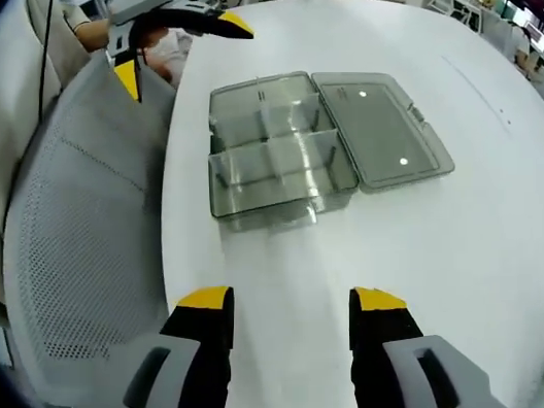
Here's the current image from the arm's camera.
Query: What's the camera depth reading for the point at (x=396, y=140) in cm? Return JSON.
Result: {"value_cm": 19.0}
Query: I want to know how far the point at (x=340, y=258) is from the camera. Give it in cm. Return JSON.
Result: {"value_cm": 18.0}
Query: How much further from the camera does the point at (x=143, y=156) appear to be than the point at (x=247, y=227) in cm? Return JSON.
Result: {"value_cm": 6.0}
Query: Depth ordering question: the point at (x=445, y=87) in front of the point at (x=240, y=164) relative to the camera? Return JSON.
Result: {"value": false}
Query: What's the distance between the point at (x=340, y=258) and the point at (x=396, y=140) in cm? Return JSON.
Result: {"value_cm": 13.1}
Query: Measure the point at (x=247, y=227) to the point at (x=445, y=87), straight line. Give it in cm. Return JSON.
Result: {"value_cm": 40.0}
